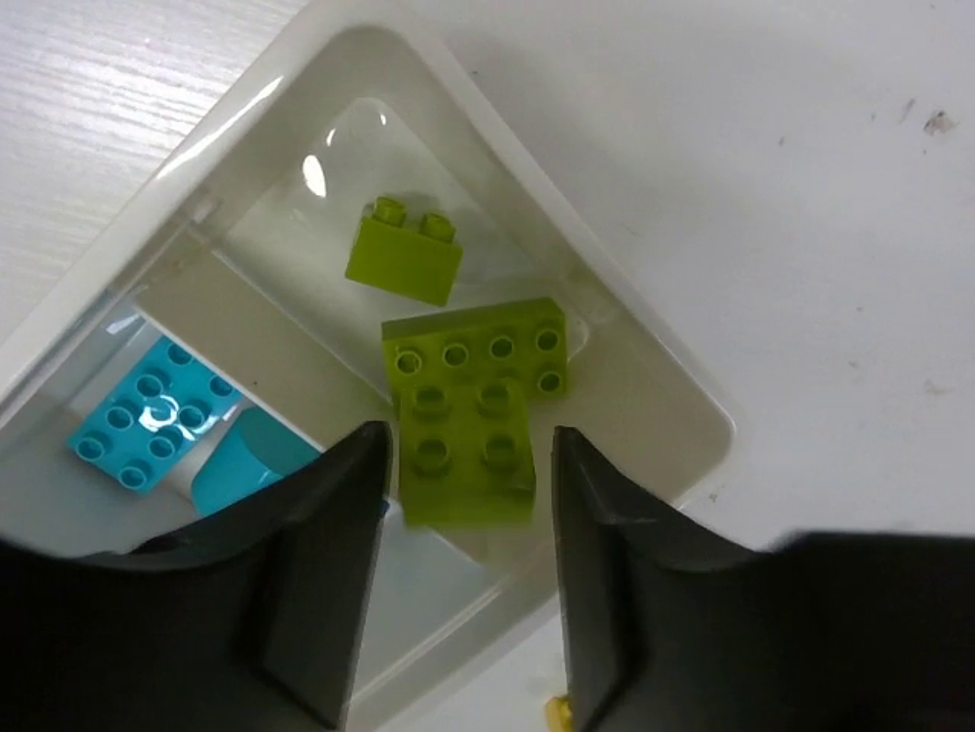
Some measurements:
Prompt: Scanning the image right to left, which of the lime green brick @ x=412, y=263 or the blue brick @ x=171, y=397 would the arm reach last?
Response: The blue brick.

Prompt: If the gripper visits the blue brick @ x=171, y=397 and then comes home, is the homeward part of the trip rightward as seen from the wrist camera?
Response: Yes.

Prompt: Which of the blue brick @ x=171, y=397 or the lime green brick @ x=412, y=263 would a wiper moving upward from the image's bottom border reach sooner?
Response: The blue brick.

